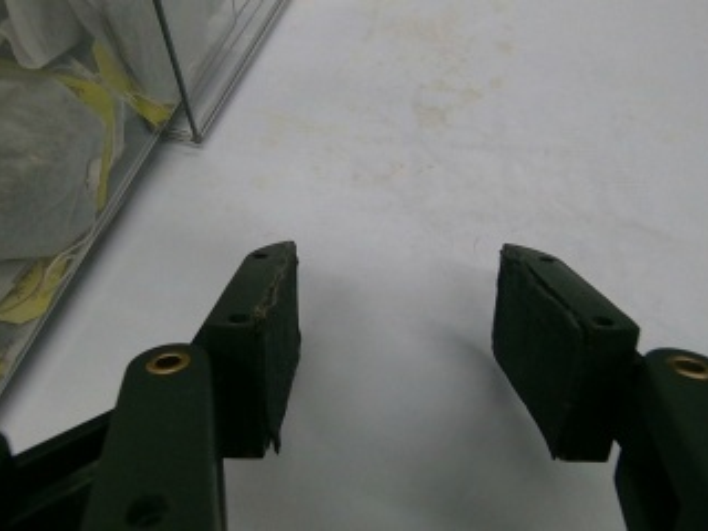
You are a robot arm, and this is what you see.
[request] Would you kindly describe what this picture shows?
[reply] Two dark gripper fingers are held over a white, lightly stained surface, with a clear-sided container holding whitish and yellow material at the upper left.
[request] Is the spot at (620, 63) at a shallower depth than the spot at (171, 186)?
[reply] No.
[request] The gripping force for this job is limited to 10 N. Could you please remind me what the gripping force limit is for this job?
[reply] The gripping force limit is 10 N.
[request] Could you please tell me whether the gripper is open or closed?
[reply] It is open.
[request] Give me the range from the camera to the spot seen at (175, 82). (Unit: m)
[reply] About 0.135 m.
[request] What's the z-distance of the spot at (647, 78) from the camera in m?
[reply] About 0.173 m.
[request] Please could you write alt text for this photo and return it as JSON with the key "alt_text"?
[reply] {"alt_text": "Dark robot gripper fingers above a stained white surface, beside a transparent container of whitish and yellow material"}
